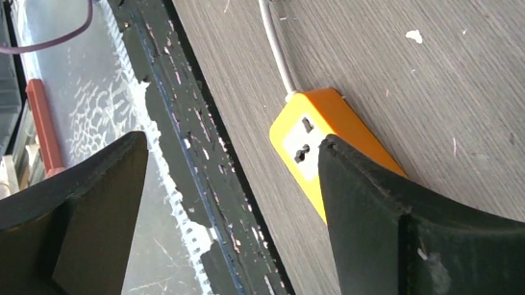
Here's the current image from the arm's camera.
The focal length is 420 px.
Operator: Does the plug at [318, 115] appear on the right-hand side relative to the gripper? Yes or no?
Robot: yes
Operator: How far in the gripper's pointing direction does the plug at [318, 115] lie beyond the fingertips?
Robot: approx. 2.8 in
